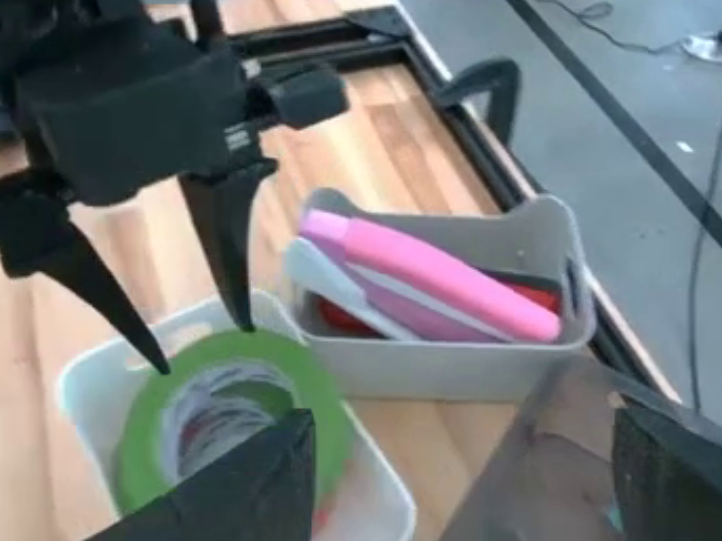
> If the pink stapler were pushed straight away from the tape, which way would it move from the camera's view, left or right?
[1] right
[2] left
[1] right
> When pixel columns are numbered from the right, which object has the smaller column index, the pink stapler or the tape?
[1] the pink stapler
[2] the tape
[1] the pink stapler
> Ranking the objects by how close they appear to the image's bottom edge, closest first, does the tape rank above the pink stapler?
[1] yes
[2] no
[1] yes
> If a loop walks image rows from top to bottom, which of the pink stapler or the tape does it hit first?
[1] the tape
[2] the pink stapler
[2] the pink stapler
